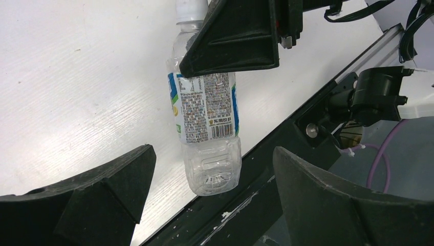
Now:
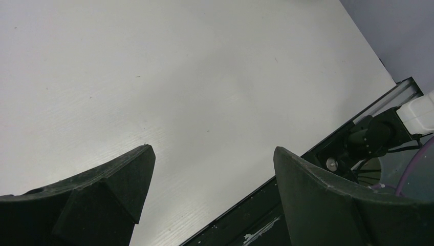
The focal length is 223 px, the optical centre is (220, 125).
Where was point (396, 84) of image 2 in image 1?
[383, 32]
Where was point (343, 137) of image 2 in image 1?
[324, 99]
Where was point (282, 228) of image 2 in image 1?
[260, 202]
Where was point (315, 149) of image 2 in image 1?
[294, 116]
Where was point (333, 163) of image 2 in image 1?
[314, 129]
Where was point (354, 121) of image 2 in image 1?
[337, 80]
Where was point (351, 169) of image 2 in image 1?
[332, 134]
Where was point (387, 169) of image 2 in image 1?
[368, 129]
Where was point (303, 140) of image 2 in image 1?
[281, 106]
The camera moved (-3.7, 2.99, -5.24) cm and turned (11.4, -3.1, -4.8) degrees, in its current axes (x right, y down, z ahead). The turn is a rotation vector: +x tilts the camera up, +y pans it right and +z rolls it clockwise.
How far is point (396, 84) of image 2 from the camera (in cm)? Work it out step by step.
Same point in image 1: (383, 32)
Lens distortion: small
Corrected for the turn = (383, 32) rotated by (-11.4, 3.1, 4.8) degrees = (398, 92)
Shift in y = 92 - 84 = 8 px, too small to triangulate
Depth ≈ 60.9 cm
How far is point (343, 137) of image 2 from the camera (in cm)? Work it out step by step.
Same point in image 1: (324, 99)
Lens distortion: small
Corrected for the turn = (324, 99) rotated by (-11.4, 3.1, 4.8) degrees = (339, 153)
Shift in y = 153 - 137 = 16 px
Pixels from centre = 153 - 125 = 28 px
Depth = (focal length * move down - pixels from centre * move ahead) / shift = (223 * 2.99 - 28 * (-5.24)) / 16 = (666.77 - (-146.72)) / 16 = 813.49 / 16 = 50.8 cm
